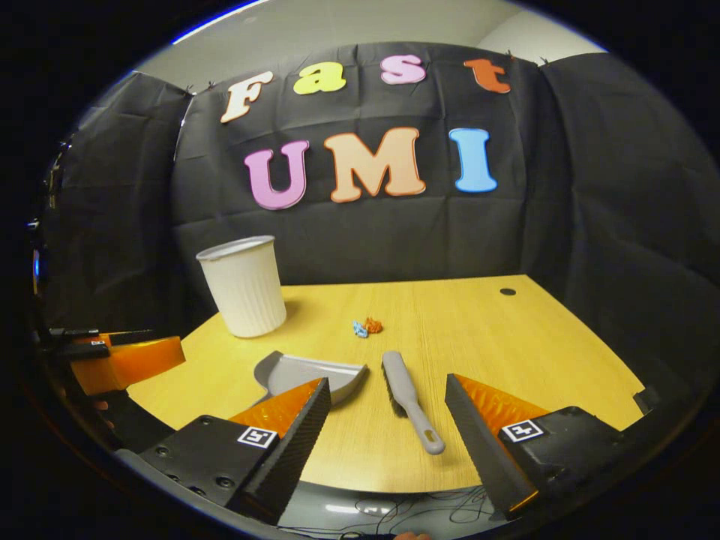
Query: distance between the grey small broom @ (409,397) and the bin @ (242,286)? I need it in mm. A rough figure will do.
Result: About 473 mm
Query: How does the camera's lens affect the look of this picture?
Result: The wide fisheye lens makes the scene look curved, with dark rounded edges.
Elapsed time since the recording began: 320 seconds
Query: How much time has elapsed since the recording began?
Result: 320 seconds
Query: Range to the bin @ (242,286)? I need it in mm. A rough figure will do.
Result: About 552 mm
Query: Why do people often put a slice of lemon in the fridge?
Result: Lemon can help freshen the air and mask unpleasant smells inside the fridge.
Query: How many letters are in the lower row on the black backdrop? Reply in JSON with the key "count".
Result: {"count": 3}
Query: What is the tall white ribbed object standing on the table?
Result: A waste bin
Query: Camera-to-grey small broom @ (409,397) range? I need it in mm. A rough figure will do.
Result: About 302 mm
